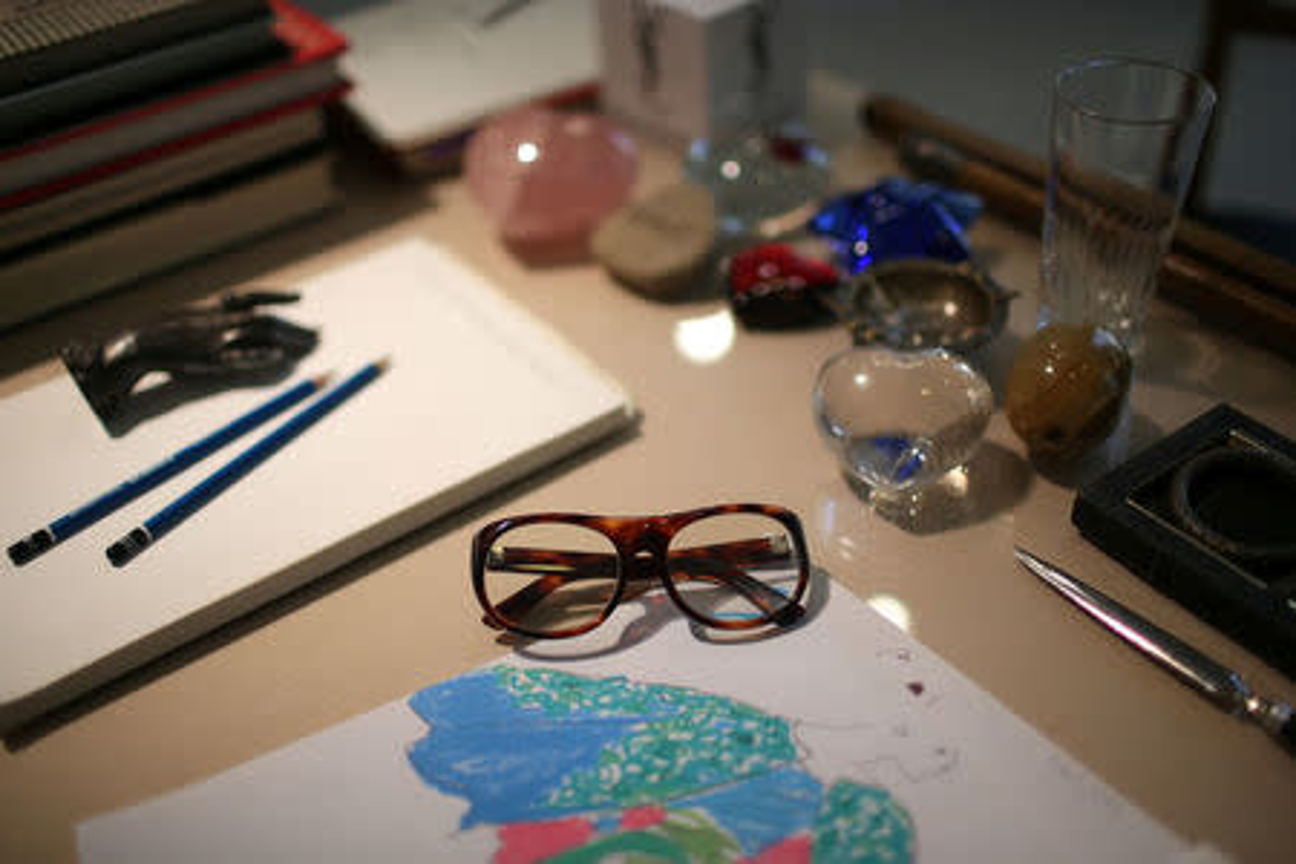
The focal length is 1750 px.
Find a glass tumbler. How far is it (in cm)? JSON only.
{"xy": [1116, 188], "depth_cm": 80.1}
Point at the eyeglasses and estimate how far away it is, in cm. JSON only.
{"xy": [640, 560], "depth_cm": 73.7}
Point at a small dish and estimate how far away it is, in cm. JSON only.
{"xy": [923, 306], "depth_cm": 84.2}
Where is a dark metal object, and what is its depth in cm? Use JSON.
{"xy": [188, 349], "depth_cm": 83.8}
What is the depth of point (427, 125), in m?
1.003
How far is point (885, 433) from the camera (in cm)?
76.1
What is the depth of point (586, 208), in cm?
94.2
